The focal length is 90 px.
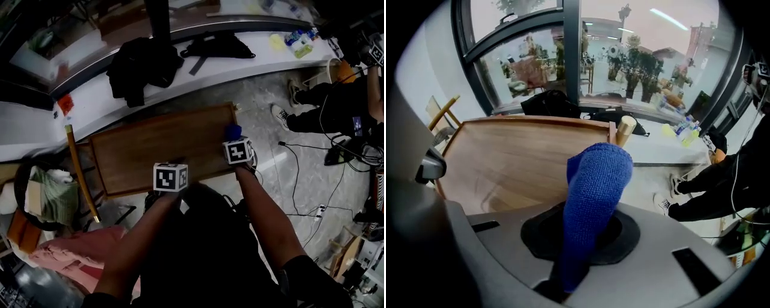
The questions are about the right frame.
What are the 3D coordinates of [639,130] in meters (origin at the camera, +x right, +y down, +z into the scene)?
(0.388, -0.151, 0.551)

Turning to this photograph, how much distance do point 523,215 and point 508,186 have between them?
0.054 m

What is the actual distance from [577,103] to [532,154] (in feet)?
1.856

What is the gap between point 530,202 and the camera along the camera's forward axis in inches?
4.24

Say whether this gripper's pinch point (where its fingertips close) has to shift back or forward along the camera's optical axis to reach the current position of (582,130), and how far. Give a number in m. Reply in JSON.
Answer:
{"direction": "forward", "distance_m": 0.066}

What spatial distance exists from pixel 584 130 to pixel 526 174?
0.427ft

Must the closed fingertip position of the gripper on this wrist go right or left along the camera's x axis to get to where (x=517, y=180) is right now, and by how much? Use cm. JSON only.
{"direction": "left", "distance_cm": 9.7}

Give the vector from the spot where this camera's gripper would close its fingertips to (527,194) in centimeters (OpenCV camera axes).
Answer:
(-7.3, 0.8, 0.7)

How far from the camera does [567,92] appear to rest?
533 millimetres

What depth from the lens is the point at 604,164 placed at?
0.197ft

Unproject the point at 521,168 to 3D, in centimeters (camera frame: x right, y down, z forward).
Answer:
(-10.4, 2.6, 13.5)

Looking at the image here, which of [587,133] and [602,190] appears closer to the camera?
[602,190]

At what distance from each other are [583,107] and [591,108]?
65mm

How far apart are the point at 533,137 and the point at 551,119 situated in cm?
5.3

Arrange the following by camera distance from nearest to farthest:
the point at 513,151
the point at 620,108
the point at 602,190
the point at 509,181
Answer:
the point at 602,190, the point at 509,181, the point at 513,151, the point at 620,108

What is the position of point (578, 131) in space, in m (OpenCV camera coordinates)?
(-0.009, -0.042, 0.172)

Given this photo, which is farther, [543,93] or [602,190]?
[543,93]

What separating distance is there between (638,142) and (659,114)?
1.710ft

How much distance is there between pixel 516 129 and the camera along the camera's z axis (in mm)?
180

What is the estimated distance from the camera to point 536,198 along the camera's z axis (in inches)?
4.38

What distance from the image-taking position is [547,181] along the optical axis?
124 mm

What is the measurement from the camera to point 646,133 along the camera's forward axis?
56.2cm

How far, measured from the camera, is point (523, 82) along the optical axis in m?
1.042

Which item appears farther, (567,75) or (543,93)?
(543,93)

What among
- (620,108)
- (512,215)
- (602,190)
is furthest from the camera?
(620,108)

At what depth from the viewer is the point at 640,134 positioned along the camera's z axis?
0.559 m

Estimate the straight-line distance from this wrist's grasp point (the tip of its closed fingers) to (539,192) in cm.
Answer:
5.4
